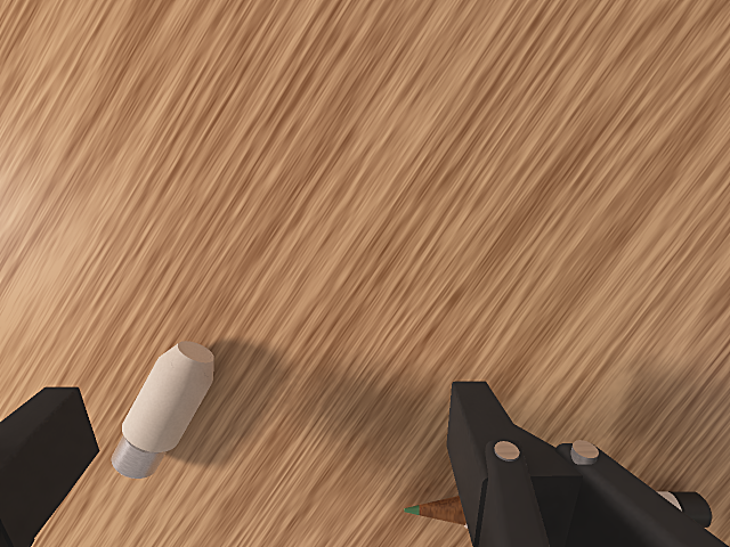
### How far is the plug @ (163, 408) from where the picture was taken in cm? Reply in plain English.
The plug @ (163, 408) sits 12.7 cm from the camera.

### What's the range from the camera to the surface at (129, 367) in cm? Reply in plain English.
The camera sees the surface at (129, 367) at a depth of 14.4 cm.

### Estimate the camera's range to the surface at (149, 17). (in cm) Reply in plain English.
Measured from the camera, the surface at (149, 17) is 13.2 cm away.

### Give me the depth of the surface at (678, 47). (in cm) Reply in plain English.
Measured from the camera, the surface at (678, 47) is 12.8 cm away.

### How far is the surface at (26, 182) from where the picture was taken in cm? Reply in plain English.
From the viewpoint of this photo, the surface at (26, 182) is 13.9 cm away.

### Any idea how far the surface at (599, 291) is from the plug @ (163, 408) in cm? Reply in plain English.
Taking depth into account, the surface at (599, 291) and the plug @ (163, 408) are 14.0 cm apart.

